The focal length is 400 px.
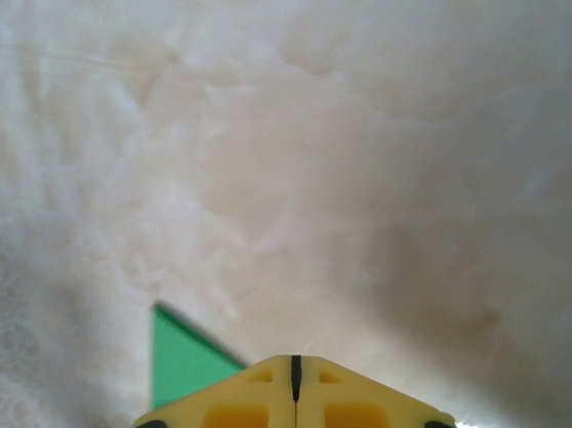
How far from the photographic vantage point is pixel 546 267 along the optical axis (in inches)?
3.01

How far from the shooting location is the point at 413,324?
0.10m

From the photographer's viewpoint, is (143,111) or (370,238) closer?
(370,238)

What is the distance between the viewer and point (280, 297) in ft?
0.41

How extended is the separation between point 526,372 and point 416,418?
1.36 inches

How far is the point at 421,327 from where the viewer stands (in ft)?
0.31

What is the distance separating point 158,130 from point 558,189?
0.14 meters

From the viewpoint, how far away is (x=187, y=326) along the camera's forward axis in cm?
16.5

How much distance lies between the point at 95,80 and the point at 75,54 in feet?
0.08

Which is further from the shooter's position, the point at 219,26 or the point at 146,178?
the point at 146,178

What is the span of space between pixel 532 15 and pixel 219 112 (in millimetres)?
90

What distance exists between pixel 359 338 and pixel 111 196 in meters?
0.14

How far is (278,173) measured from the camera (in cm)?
12.0

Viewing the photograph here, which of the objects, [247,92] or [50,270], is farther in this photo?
[50,270]

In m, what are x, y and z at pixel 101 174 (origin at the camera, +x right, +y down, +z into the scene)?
(-0.089, -0.019, 0.197)

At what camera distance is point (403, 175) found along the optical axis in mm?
94

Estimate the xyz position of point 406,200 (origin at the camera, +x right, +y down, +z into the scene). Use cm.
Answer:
(2.8, -0.3, 9.4)

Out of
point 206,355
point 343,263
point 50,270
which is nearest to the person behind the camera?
point 343,263

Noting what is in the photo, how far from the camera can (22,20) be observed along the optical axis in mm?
238

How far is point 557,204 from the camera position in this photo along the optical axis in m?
0.07

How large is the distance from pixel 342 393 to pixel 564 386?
0.04m

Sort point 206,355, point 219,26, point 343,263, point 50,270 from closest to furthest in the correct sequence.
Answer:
point 343,263 → point 219,26 → point 206,355 → point 50,270

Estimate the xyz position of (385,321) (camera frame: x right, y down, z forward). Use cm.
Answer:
(2.6, 2.8, 10.2)
